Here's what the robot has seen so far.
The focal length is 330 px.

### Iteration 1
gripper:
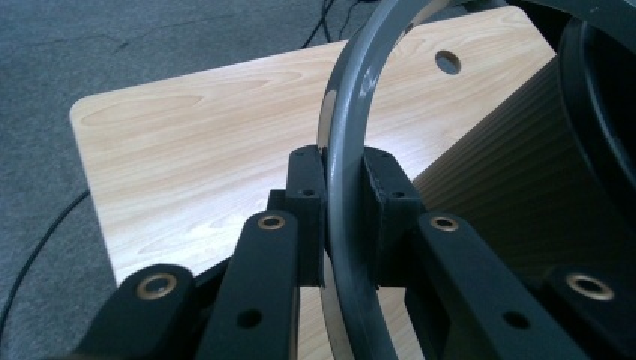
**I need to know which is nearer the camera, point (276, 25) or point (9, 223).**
point (9, 223)

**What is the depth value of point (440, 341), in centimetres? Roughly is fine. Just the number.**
7

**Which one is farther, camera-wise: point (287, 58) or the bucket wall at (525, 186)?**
point (287, 58)

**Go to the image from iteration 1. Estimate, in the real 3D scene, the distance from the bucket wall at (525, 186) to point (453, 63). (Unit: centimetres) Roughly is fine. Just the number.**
41

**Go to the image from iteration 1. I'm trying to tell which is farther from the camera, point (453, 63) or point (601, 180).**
point (453, 63)


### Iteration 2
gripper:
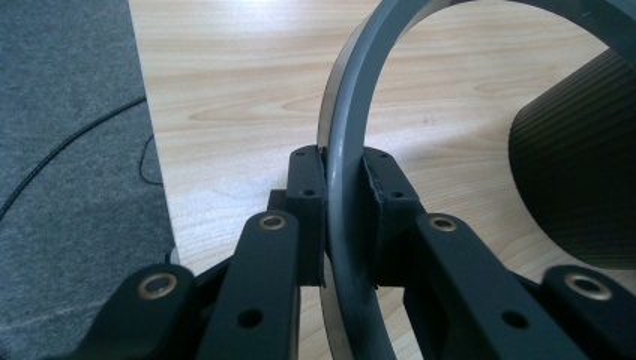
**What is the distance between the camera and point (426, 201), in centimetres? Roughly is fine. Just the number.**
29

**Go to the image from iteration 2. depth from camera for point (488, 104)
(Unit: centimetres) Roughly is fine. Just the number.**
35


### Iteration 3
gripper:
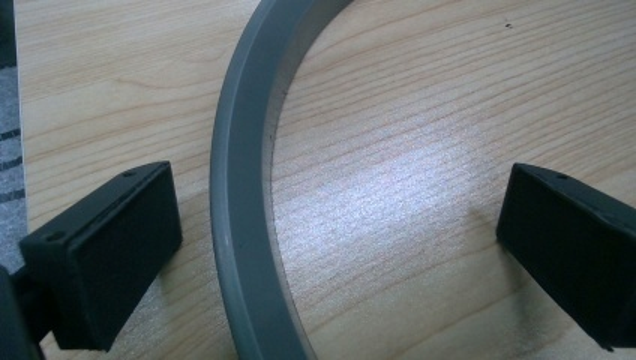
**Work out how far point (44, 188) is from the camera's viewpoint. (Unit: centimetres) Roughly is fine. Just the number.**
10

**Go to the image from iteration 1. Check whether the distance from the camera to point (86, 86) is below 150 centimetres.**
Yes

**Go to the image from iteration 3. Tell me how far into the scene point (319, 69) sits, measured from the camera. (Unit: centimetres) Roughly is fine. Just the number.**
12

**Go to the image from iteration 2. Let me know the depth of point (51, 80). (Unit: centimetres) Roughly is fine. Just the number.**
84

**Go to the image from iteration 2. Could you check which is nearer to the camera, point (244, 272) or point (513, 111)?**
point (244, 272)

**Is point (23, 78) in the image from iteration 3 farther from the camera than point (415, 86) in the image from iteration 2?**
No

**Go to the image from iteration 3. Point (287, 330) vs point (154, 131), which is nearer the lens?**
point (287, 330)

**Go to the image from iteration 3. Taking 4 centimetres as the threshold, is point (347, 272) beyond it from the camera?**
Yes

